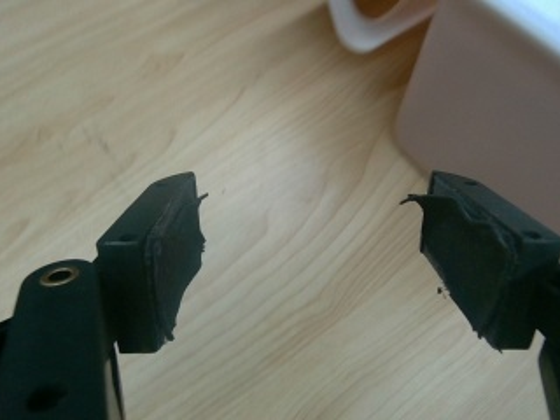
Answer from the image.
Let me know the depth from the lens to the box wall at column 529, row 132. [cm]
About 17.3 cm

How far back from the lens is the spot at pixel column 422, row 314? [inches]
About 9.0 in

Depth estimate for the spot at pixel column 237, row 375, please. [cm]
About 21.6 cm

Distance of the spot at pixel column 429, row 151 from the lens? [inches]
About 9.6 in

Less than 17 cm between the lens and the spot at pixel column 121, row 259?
Yep

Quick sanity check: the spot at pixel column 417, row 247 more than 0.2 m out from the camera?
Yep

